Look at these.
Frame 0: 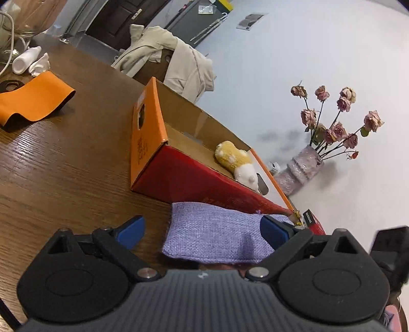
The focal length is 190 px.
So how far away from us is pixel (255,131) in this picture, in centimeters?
118.6 cm.

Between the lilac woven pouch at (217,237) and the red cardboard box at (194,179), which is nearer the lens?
The lilac woven pouch.

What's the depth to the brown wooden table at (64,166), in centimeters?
14.8 cm.

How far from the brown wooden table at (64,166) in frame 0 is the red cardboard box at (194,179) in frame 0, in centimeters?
13.8 cm.

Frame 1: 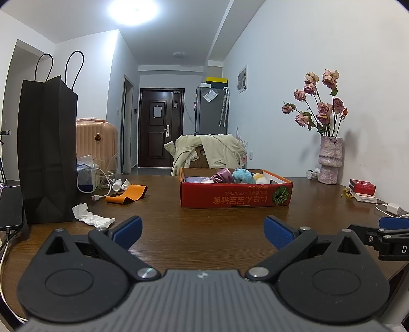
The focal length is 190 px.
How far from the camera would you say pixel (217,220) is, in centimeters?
43.8 cm.

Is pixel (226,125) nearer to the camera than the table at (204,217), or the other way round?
The table at (204,217).

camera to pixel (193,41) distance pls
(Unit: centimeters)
299.1 cm.

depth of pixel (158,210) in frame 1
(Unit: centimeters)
47.3 cm.

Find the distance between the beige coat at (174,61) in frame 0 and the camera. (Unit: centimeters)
90.7 cm.

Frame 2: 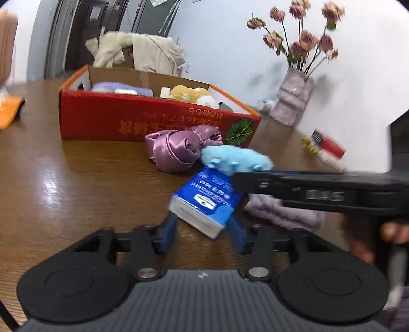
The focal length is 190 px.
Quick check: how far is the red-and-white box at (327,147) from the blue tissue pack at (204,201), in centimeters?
55.9 cm.

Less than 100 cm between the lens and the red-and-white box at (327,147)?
Yes.

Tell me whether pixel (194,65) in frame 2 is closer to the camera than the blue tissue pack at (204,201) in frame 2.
No.

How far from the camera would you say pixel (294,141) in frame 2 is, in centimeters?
57.2 cm.

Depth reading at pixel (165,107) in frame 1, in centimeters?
475.3 cm.

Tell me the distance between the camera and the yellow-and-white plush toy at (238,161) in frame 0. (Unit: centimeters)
44.7 cm.

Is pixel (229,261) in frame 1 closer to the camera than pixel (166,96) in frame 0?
Yes.

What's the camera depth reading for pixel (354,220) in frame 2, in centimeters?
11.4 cm.

